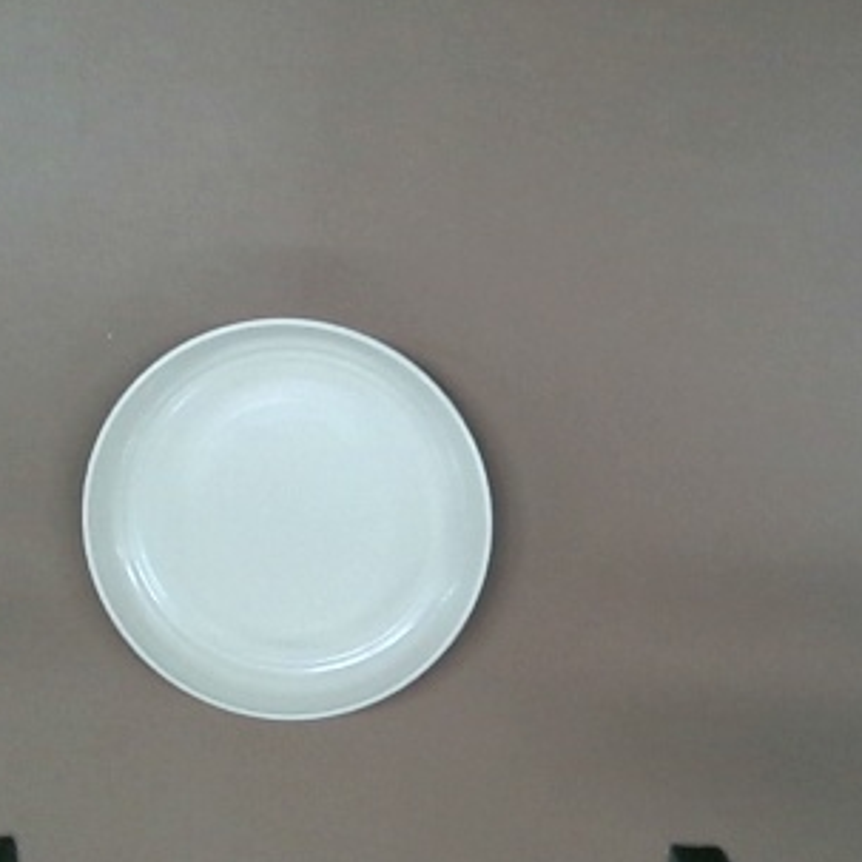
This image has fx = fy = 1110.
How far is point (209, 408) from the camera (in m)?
0.54
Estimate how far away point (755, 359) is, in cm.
54.1
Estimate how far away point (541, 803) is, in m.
0.58
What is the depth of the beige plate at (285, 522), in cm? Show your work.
True size ≈ 20.0 cm
Edge pixels: (83, 520), (493, 520)
Apparent size = 493 − 83 = 410 px
Depth = focal length × true size ÷ apparent size = 1110 × 20.0 ÷ 410 = 54.1 cm
